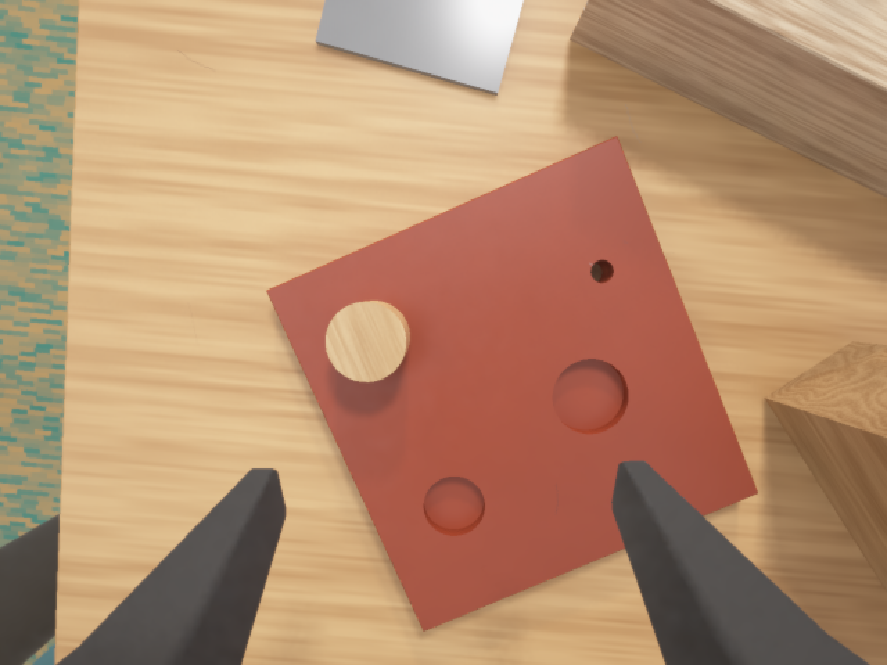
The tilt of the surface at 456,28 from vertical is 90°.
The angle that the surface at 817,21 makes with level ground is 0°.
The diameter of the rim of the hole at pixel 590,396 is 0.026m.
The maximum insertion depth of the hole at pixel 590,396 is 0.005m.
